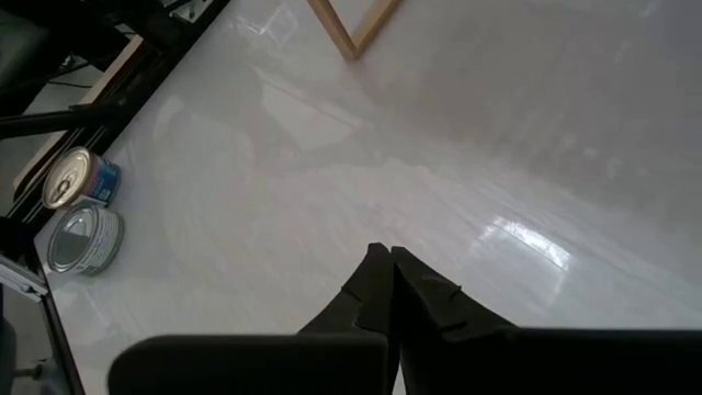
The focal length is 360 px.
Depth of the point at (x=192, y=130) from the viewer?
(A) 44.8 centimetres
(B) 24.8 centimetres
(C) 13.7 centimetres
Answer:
(A) 44.8 centimetres
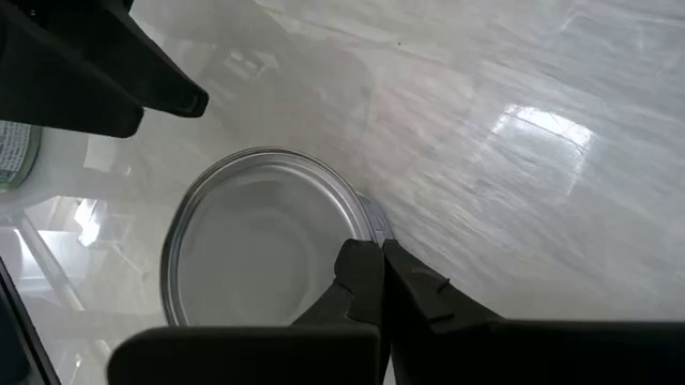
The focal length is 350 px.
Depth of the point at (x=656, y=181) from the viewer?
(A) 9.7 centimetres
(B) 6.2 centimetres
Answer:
(A) 9.7 centimetres
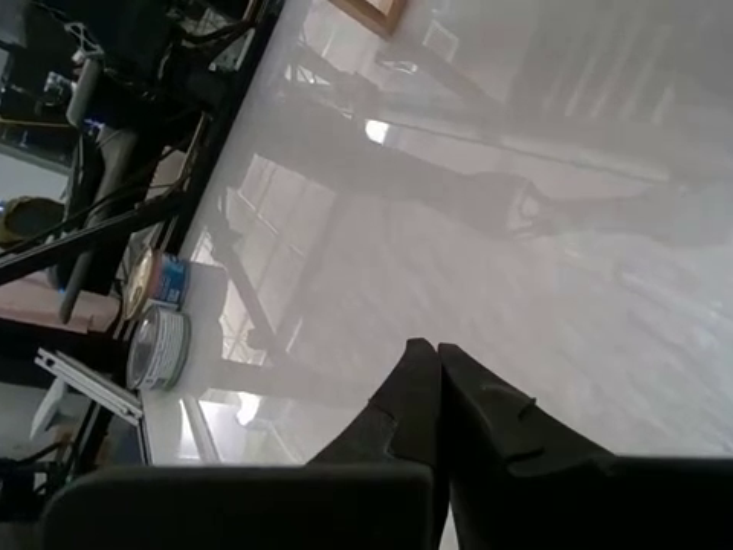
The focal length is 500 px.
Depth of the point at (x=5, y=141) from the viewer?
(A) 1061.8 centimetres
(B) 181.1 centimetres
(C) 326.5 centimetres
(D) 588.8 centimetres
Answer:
(C) 326.5 centimetres
